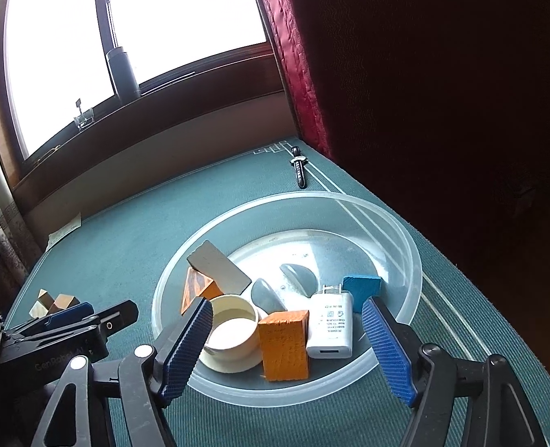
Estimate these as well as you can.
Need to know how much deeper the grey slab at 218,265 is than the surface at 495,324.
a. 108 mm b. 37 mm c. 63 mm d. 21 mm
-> a
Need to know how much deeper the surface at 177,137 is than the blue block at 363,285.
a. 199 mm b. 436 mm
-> b
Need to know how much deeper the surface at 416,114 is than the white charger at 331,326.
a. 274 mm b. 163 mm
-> a
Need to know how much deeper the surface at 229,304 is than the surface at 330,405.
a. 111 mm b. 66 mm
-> b
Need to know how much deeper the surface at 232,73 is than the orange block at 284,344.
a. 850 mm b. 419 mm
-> b
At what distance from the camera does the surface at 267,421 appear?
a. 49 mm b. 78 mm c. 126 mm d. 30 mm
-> c
